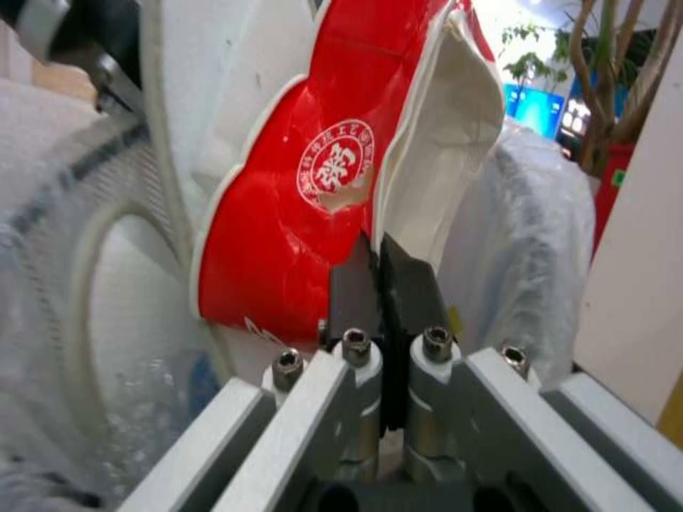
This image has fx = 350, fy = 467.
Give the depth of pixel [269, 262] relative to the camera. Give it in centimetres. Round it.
Pixel [269, 262] sits about 16cm away.
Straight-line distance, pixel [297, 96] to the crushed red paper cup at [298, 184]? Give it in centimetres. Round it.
Looks like 4cm.
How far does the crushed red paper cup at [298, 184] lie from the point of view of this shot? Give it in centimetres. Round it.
Maybe 16cm.
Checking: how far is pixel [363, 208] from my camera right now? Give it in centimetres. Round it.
Maybe 15cm.
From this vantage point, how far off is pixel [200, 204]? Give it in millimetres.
About 191mm.
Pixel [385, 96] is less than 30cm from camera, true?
Yes.
